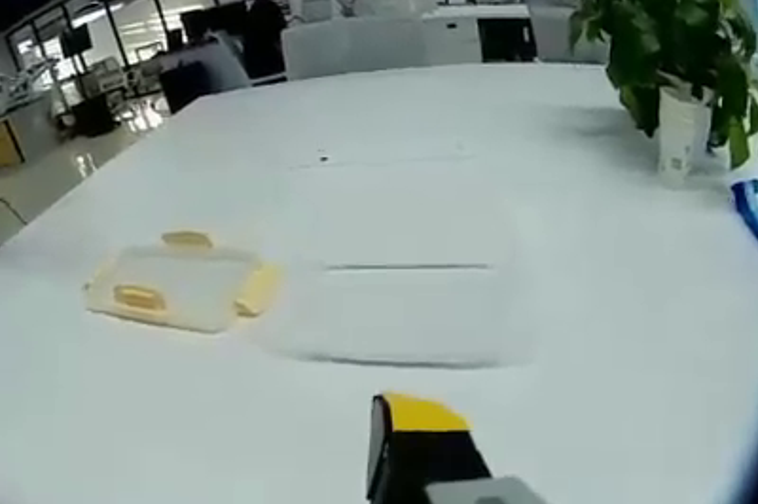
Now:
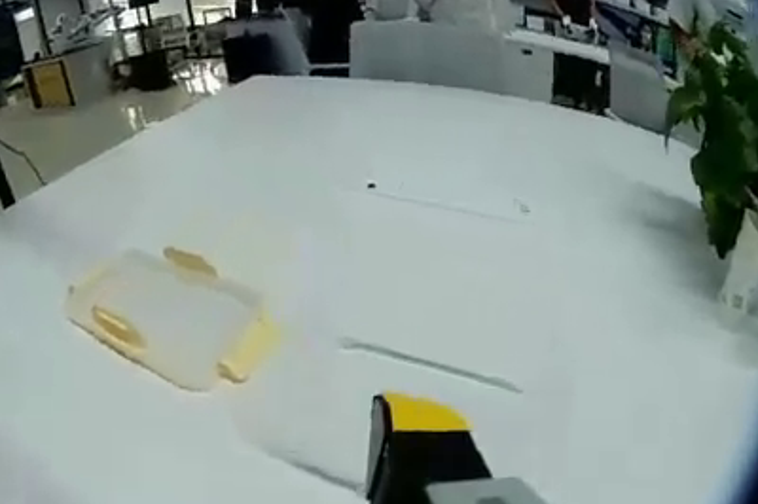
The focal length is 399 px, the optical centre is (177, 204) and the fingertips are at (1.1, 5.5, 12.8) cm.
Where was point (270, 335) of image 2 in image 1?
[272, 276]
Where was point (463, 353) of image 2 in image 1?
[431, 255]
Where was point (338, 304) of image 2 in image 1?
[319, 244]
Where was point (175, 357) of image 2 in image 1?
[195, 309]
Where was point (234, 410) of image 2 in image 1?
[255, 336]
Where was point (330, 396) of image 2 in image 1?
[333, 307]
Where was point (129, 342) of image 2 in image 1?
[153, 307]
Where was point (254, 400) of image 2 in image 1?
[271, 325]
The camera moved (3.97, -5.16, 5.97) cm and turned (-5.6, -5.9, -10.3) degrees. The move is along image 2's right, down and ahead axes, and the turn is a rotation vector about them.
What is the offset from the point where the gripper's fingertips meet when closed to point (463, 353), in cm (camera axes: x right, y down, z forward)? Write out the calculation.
Same point in image 1: (431, 255)
Lens distortion: too large to triangulate
Depth ≈ 22.6 cm
Right of the camera ≈ 21.3 cm
Down from the camera ≈ 11.1 cm
Offset = (right, down, depth) - fingertips = (21.3, 11.1, 22.6) - (1.1, 5.5, 12.8) = (20.2, 5.6, 9.8) cm
Is that point where the fingertips would close? no
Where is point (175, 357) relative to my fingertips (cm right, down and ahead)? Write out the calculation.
Same point in image 1: (195, 309)
Lens distortion: small
With the camera's turn undone = (195, 309) rotated by (5.6, 5.9, 10.3) degrees = (220, 274)
Parallax in y = 274 - 357 = -83 px
Pixels from centre = 274 - 204 = 70 px
Depth = (focal length × move down - pixels from centre × move ahead) / parallax = (399 × (-5.16) - 70 × 5.97) / (-83) = (-2058.84 - 417.9) / (-83) = -2476.74 / (-83) = 29.8 cm
Right of the camera ≈ -0.2 cm
Down from the camera ≈ 12.1 cm
Offset = (right, down, depth) - fingertips = (-0.2, 12.1, 29.8) - (1.1, 5.5, 12.8) = (-1.3, 6.6, 17.0) cm
Is that point where the fingertips would close? no
